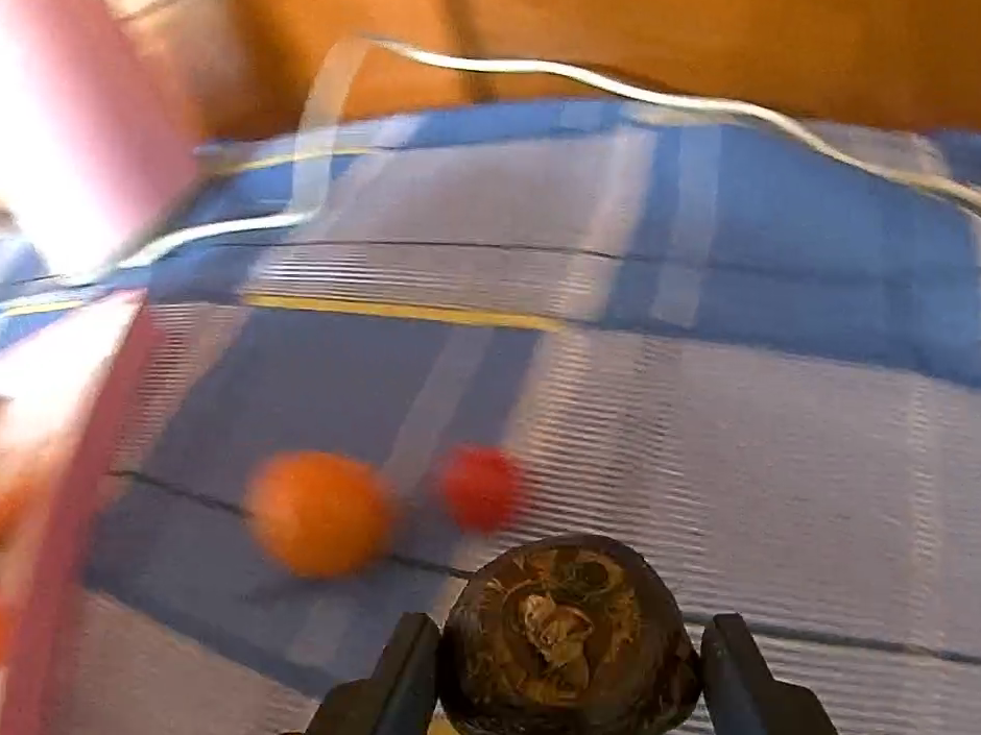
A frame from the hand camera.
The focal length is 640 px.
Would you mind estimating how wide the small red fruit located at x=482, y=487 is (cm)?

2.5 cm

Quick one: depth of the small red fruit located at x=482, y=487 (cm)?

17.7 cm

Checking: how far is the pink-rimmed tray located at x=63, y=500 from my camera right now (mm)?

188 mm

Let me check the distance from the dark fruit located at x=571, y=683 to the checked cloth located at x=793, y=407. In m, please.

0.137 m

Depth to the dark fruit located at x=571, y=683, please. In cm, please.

10.1 cm

